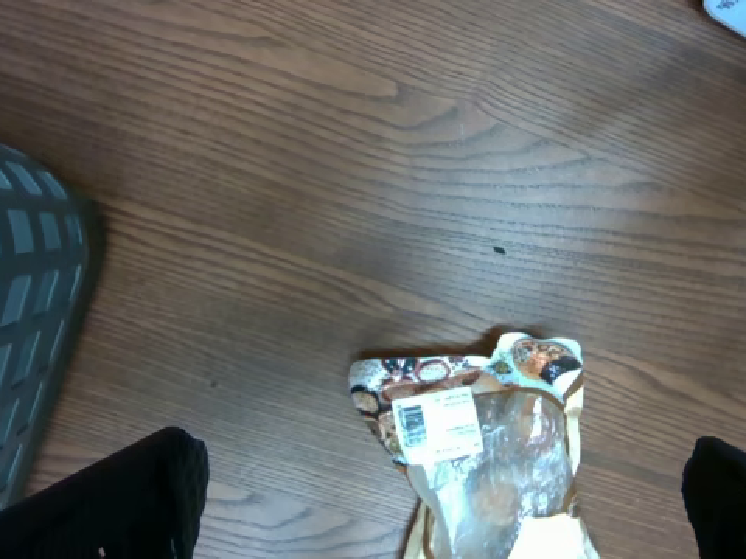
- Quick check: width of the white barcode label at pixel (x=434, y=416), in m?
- Something like 0.048 m.
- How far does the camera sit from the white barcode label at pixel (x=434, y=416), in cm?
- I'd say 30.7 cm.
